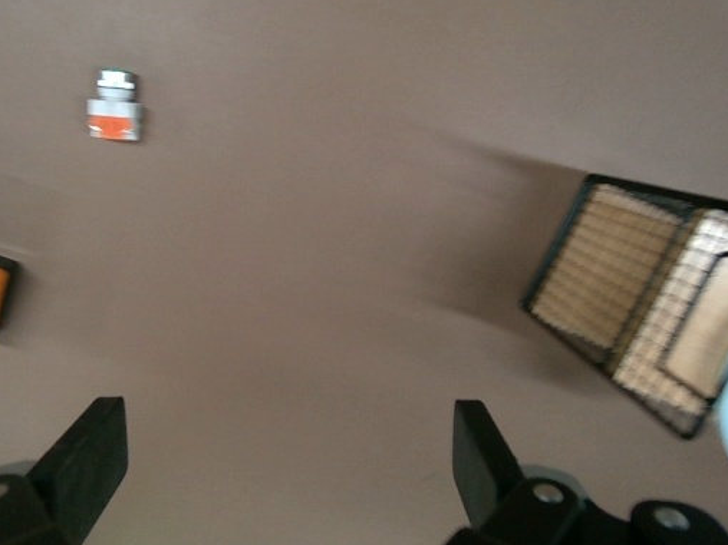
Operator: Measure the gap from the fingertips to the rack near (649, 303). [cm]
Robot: 37.1 centimetres
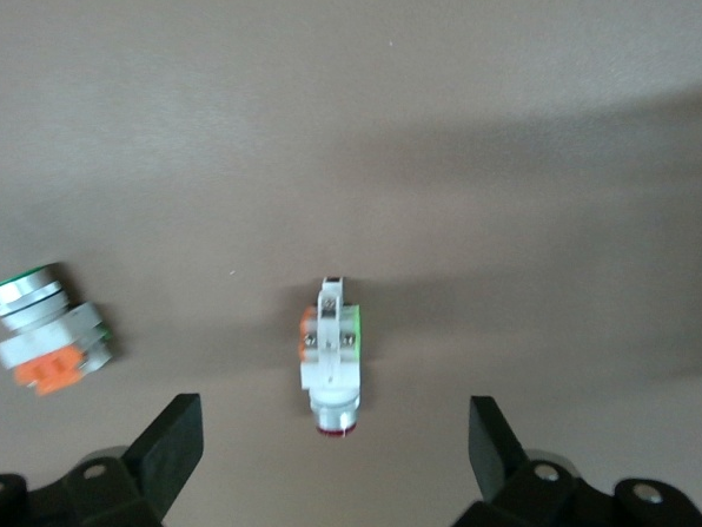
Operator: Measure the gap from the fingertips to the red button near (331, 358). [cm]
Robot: 6.5 centimetres
